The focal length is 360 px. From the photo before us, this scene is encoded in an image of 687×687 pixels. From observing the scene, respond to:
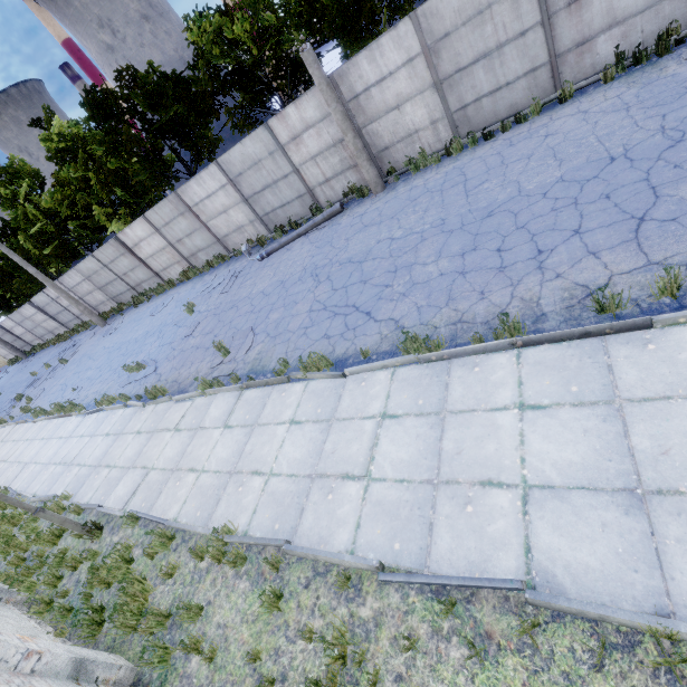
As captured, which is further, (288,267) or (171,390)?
(288,267)

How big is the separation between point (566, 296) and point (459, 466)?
3.02 meters

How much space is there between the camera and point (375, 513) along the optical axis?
4.63m

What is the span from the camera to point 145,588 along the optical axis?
18.7 feet

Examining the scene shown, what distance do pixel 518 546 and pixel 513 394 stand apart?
182 centimetres

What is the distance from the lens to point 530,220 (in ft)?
22.8

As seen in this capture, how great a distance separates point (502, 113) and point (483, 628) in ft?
41.8

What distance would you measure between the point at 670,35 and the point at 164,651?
15889mm

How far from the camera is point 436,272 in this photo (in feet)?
24.6

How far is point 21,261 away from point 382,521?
1052 inches

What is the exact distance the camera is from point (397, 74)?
35.5 feet

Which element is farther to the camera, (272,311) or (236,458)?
(272,311)

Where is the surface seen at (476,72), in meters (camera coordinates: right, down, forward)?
(3.86, -7.88, 10.26)

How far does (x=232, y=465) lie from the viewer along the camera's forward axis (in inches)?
270

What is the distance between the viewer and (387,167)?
13.0 metres

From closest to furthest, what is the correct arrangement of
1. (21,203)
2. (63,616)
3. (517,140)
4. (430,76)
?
(63,616)
(517,140)
(430,76)
(21,203)

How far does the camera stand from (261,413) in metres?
7.48

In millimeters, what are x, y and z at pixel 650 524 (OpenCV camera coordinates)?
(2708, 1593, 3156)

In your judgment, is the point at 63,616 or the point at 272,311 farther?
the point at 272,311

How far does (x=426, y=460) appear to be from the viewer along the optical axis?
4740 millimetres

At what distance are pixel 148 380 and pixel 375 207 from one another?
9878 millimetres

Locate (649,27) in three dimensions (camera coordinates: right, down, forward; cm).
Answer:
(757, -783, 872)

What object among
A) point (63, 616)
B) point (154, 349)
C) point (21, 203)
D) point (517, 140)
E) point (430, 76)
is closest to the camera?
point (63, 616)
